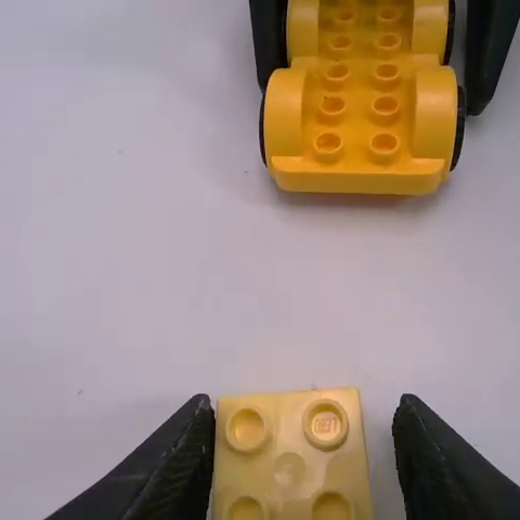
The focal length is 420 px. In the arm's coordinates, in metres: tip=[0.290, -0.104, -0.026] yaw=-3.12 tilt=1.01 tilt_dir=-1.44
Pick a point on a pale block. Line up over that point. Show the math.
Pale block: pixel (289, 471)
Where the gripper would land: (302, 417)
Error right in the picture ≈ -0.001 m
Error up in the picture ≈ -0.012 m
Picture right, in the arm's axes = (cos(yaw), sin(yaw)) = (cos(-3.12), sin(-3.12)) = (-1.000, -0.022)
Picture up, in the arm's axes = (-sin(yaw), cos(yaw)) = (0.022, -1.000)
Move = error right · picture right + error up · picture up = -0.001 · (-1.000, -0.022) + (-0.012) · (0.022, -1.000) = (0.001, 0.012) m
New position = tip + move = (0.290, -0.104) + (0.001, 0.012) = (0.291, -0.092) m
Length of the move = √(0.001² + 0.012²) = 0.012 m
Lined up before moving (within 0.02 m)? 0.012 < 0.02, so yes
